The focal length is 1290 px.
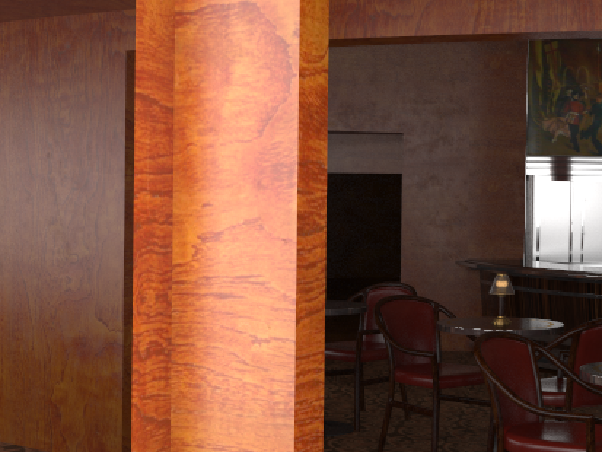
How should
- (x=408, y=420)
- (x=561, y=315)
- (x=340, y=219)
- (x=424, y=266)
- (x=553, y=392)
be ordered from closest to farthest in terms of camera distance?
1. (x=553, y=392)
2. (x=408, y=420)
3. (x=561, y=315)
4. (x=424, y=266)
5. (x=340, y=219)

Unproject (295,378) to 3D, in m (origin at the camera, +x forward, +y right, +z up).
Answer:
(2.91, -0.01, -0.34)

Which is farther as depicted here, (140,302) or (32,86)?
(32,86)

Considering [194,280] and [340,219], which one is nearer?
[194,280]

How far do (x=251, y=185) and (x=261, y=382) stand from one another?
473 millimetres

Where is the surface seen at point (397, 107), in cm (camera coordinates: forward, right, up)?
(1451, 108, 134)

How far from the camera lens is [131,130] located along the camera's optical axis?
258 inches

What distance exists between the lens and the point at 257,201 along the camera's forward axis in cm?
313

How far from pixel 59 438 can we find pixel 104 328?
67 centimetres

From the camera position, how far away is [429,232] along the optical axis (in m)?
14.5

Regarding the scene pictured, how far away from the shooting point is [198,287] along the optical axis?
10.5 ft

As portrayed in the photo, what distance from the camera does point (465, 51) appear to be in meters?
14.3

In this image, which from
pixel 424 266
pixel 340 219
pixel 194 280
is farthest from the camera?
pixel 340 219

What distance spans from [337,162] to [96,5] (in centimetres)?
893

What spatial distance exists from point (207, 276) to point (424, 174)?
37.5ft

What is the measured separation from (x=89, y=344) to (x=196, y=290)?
3607 mm

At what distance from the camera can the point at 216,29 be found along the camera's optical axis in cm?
317

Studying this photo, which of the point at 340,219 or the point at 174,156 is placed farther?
the point at 340,219

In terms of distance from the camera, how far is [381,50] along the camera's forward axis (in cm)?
1444

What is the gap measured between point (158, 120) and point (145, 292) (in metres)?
0.41

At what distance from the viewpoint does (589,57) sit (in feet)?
47.0

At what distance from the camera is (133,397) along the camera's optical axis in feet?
10.2

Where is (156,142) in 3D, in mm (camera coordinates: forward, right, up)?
(3168, -343, 202)
